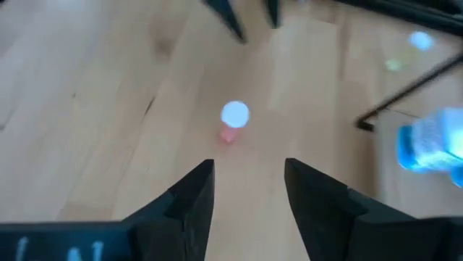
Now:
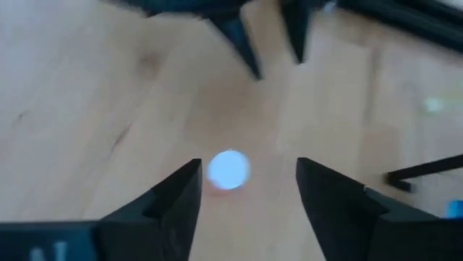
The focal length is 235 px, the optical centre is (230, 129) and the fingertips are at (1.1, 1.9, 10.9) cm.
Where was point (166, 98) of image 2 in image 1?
[180, 70]
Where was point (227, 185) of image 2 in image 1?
[234, 124]
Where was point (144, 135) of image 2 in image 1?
[168, 100]
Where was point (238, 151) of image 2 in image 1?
[241, 101]
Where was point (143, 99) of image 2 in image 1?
[163, 73]
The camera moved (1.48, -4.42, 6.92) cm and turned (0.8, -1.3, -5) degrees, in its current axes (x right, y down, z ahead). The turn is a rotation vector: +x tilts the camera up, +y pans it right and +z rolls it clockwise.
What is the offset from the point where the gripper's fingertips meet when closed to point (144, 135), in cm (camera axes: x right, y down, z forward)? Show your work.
Same point in image 1: (168, 100)
Lens distortion: small
With the camera's turn undone = (168, 100) rotated by (-0.8, 1.3, 5) degrees = (176, 98)
Parallax in y = 98 - 135 = -37 px
Pixels from centre = 98 - 129 = -31 px
Depth = (focal length * move down - pixels from centre * move ahead) / parallax = (235 * (-4.42) - (-31) * 6.92) / (-37) = (-1038.7 - (-214.52)) / (-37) = -824.18 / (-37) = 22.3 cm
Right of the camera = (x - centre x) * depth / focal length = (144 - 230) * 22.3 / 235 = -8.2 cm
Down from the camera = (y - centre y) * depth / focal length = (135 - 129) * 22.3 / 235 = 0.6 cm
Offset = (right, down, depth) - fingertips = (-8.2, 0.6, 22.3) - (1.1, 1.9, 10.9) = (-9.3, -1.3, 11.4) cm
Would closing now pinch that exact spot? no
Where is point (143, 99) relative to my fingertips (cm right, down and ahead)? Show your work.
Same point in image 1: (163, 73)
Lens distortion: small
With the camera's turn undone = (163, 73) rotated by (-0.8, 1.3, 5) degrees = (174, 71)
Parallax in x = 174 - 143 = 31 px
Pixels from centre = 174 - 230 = -56 px
Depth = (focal length * move right - pixels from centre * move ahead) / parallax = (235 * 1.48 - (-56) * 6.92) / 31 = (347.8 - (-387.52)) / 31 = 735.32 / 31 = 23.7 cm
Right of the camera = (x - centre x) * depth / focal length = (143 - 230) * 23.7 / 235 = -8.8 cm
Down from the camera = (y - centre y) * depth / focal length = (99 - 129) * 23.7 / 235 = -3.0 cm
Offset = (right, down, depth) - fingertips = (-8.8, -3.0, 23.7) - (1.1, 1.9, 10.9) = (-9.9, -4.9, 12.8) cm
Would closing now pinch that exact spot? no
